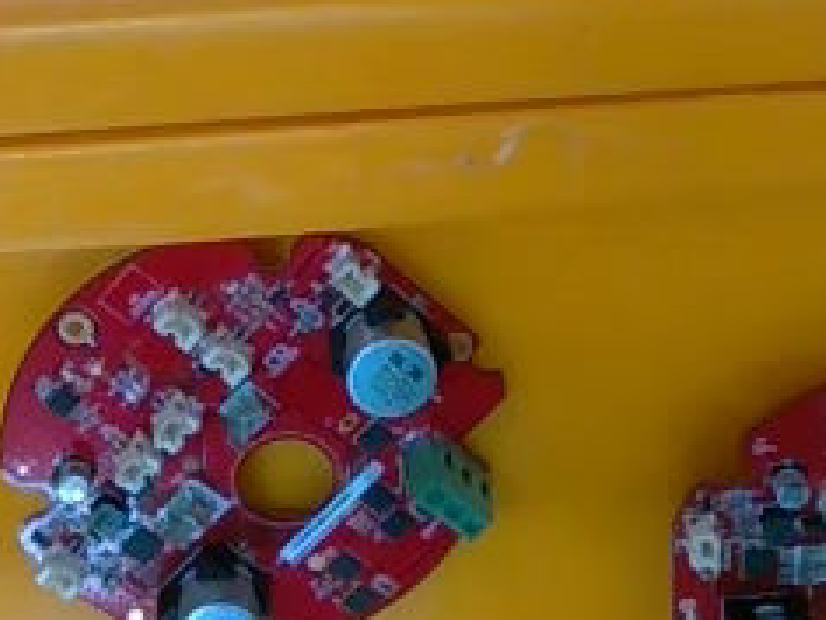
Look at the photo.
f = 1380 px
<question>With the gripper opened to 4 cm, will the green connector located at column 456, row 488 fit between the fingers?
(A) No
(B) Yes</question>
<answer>(B) Yes</answer>
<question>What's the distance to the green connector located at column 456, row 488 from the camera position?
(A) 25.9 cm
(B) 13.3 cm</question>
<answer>(A) 25.9 cm</answer>
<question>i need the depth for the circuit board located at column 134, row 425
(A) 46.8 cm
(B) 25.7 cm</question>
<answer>(B) 25.7 cm</answer>
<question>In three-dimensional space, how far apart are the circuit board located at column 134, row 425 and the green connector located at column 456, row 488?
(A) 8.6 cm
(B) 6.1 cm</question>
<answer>(B) 6.1 cm</answer>
